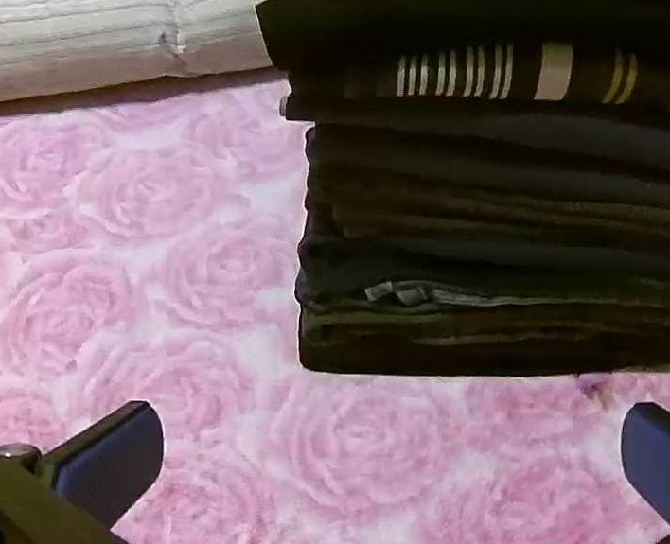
[INFO] the spot at (122, 173) depth value: 69.2cm
[INFO] farther object (the spot at (167, 160) | the spot at (508, 8)): the spot at (167, 160)
[INFO] the spot at (118, 99) or the spot at (311, 37) in front: the spot at (311, 37)
[INFO] the spot at (423, 239) distance from viewpoint: 48.2cm
